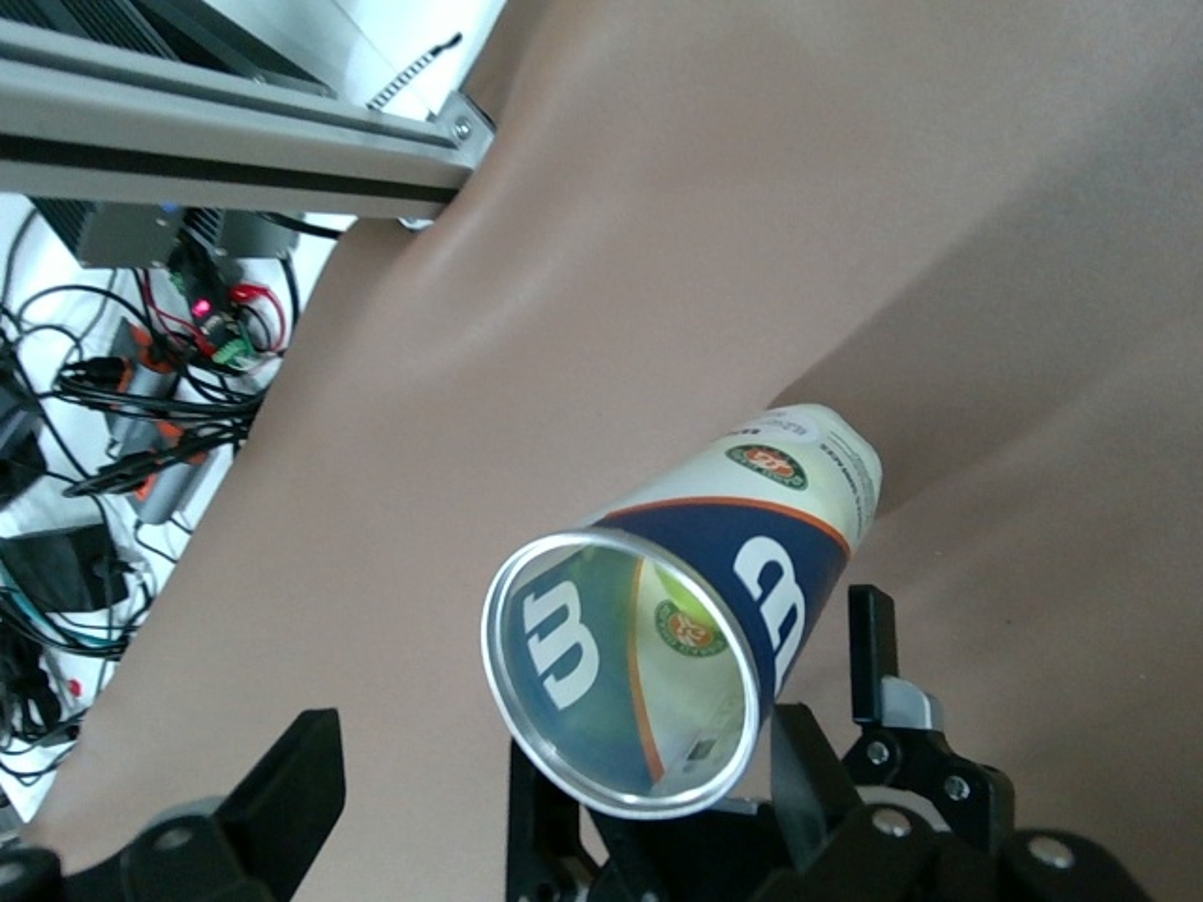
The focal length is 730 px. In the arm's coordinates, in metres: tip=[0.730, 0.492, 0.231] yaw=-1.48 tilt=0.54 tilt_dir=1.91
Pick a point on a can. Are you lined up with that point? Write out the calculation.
Can: pixel (645, 630)
Going straight down, the gripper lands at: (649, 632)
Error right in the image ≈ -0.002 m
Error up in the image ≈ -0.001 m
Image right, in the arm's axes = (cos(yaw), sin(yaw)) = (cos(-1.48), sin(-1.48)) = (0.091, -0.996)
Image up, in the arm's axes = (-sin(yaw), cos(yaw)) = (0.996, 0.091)
Move = error right × image right + error up × image up = -0.002 × (0.091, -0.996) + (-0.001) × (0.996, 0.091) = (-0.001, 0.002) m
New position = tip + move = (0.730, 0.492) + (-0.001, 0.002) = (0.729, 0.494) m
Distance to move = √((-0.001)² + 0.002²) = 0.002 m
Lined up (within 0.02 m)? 0.002 < 0.02, so yes
